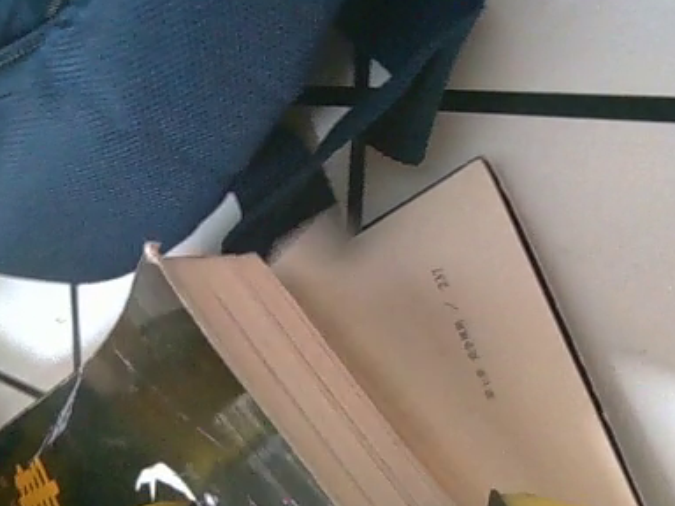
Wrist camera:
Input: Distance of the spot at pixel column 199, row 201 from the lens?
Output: 12.2cm
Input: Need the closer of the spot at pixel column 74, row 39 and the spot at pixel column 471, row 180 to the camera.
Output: The spot at pixel column 74, row 39
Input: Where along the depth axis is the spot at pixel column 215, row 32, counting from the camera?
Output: 9.9cm
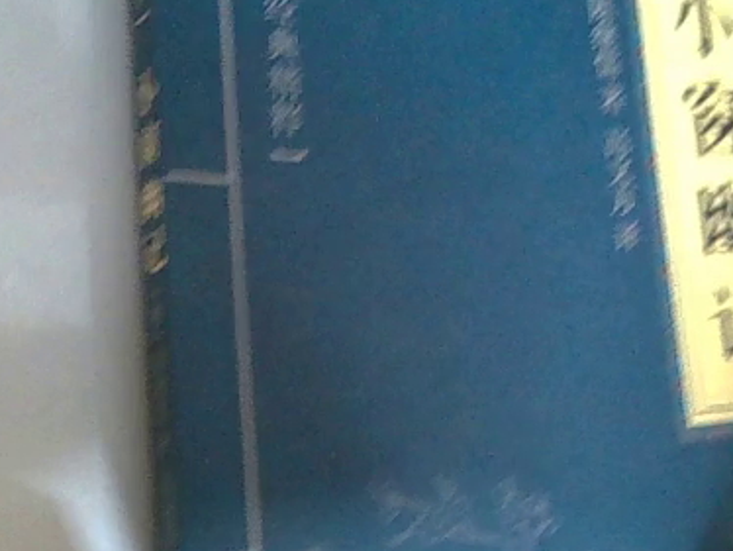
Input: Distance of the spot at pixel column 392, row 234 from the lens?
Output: 11.6cm
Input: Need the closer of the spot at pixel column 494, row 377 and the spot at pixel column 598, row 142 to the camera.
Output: The spot at pixel column 494, row 377
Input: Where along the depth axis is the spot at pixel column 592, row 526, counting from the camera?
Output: 12.6cm
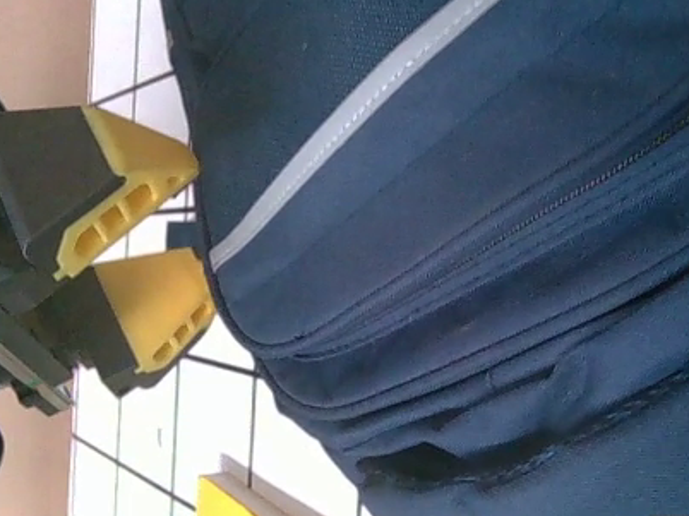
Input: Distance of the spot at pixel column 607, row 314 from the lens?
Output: 16.2cm
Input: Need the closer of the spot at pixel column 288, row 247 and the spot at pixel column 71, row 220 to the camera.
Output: The spot at pixel column 71, row 220
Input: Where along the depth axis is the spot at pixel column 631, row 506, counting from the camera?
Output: 15.7cm
